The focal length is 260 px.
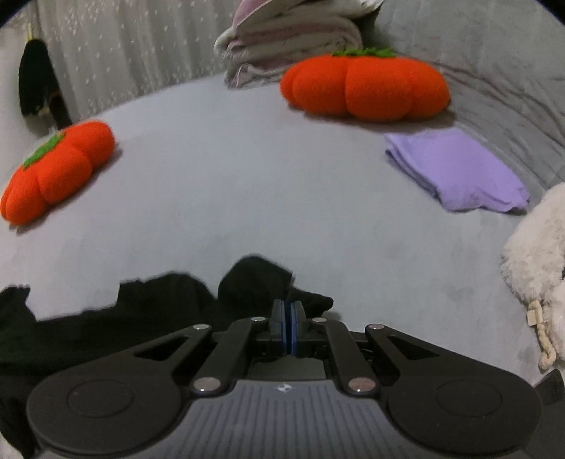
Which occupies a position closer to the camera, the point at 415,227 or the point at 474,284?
the point at 474,284

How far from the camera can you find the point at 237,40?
2.264 feet

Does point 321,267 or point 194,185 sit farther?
point 194,185

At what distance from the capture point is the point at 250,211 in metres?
0.31

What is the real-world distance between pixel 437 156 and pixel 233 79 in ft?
2.62

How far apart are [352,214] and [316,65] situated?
0.36 metres

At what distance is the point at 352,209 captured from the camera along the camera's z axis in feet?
0.97

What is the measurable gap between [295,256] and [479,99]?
565 millimetres

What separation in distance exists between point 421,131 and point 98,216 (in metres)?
0.59

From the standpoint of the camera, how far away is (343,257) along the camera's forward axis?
249 millimetres

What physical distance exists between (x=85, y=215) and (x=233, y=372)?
46.1cm

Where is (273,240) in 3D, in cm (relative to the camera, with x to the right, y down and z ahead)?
(-1.0, -0.5, 27.5)

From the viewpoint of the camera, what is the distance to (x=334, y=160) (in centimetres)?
37.3

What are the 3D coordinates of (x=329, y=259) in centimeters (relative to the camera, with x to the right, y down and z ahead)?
(4.4, 1.4, 24.9)

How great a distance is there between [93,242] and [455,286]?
45.5 centimetres

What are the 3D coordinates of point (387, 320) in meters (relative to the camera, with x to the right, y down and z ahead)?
(0.085, 0.062, 0.198)

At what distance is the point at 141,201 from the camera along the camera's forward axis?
1.193 feet

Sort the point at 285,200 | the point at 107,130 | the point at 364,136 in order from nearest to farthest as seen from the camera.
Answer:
the point at 285,200 < the point at 364,136 < the point at 107,130

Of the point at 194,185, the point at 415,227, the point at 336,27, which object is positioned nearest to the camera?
the point at 415,227

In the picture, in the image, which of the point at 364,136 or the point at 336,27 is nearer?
the point at 364,136

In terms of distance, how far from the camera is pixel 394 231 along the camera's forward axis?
265 mm

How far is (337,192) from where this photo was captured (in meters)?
0.32

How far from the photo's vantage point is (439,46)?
461 mm
